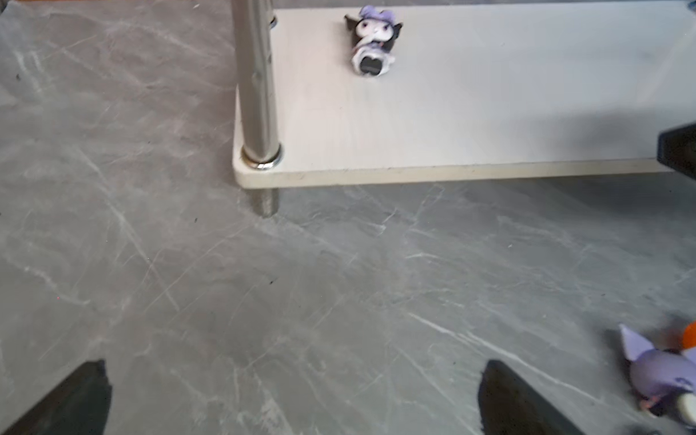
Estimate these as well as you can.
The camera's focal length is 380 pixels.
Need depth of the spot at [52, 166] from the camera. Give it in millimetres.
That's 313 mm.

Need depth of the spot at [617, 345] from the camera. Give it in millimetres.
That's 306 mm.

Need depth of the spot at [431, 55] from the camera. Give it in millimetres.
That's 348 mm.

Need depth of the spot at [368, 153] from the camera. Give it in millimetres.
That's 280 mm.

